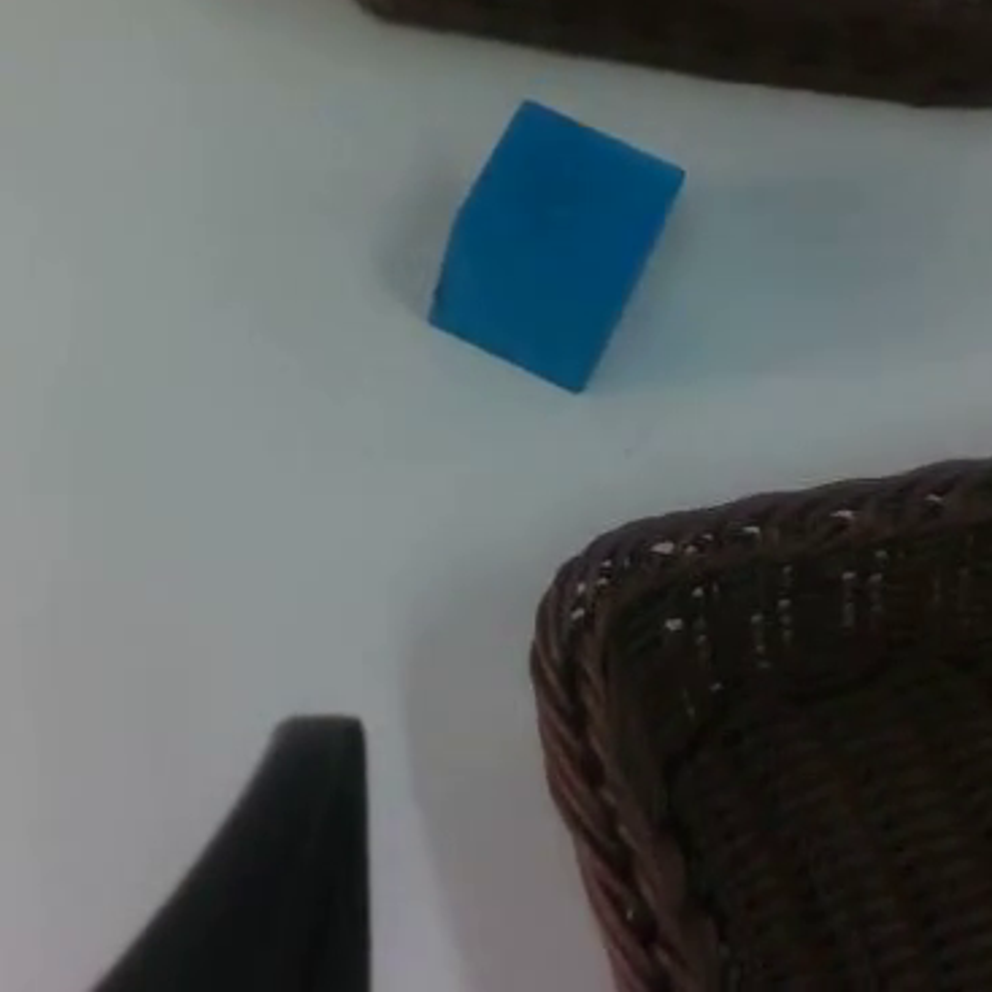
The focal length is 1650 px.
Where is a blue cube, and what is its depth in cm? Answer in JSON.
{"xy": [555, 244], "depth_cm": 42.6}
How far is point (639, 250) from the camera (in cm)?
42.9
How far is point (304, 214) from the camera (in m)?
0.48
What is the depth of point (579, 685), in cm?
35.4
